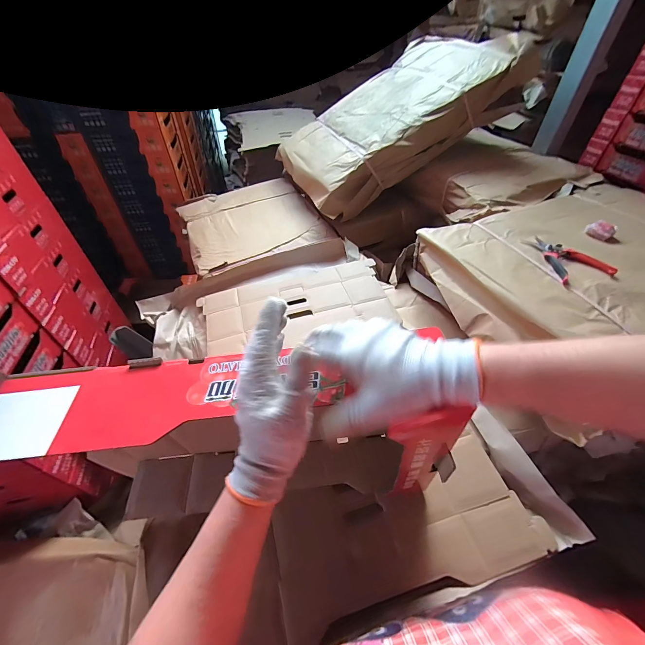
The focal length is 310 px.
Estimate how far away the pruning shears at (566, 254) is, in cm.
69.1
